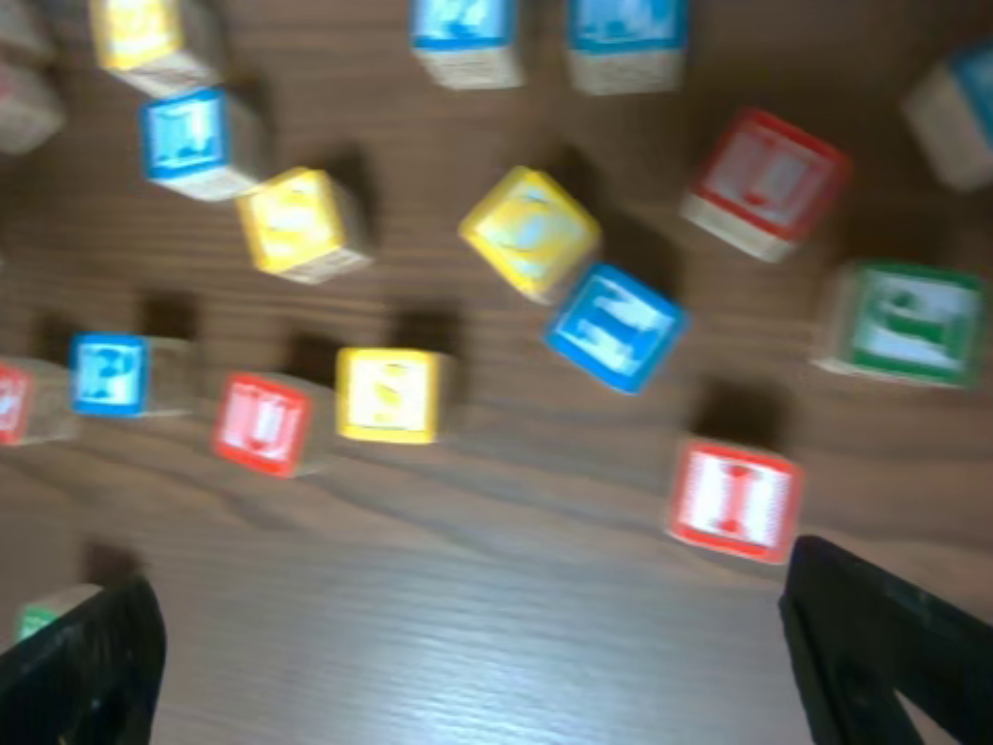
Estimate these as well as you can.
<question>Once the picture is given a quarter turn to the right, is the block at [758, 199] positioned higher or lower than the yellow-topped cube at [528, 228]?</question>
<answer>lower</answer>
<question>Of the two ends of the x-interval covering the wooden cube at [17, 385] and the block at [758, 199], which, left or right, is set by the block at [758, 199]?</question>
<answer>right</answer>
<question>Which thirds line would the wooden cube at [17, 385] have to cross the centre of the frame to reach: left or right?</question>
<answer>right</answer>
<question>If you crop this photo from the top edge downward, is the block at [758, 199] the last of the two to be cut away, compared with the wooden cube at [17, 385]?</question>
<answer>no</answer>
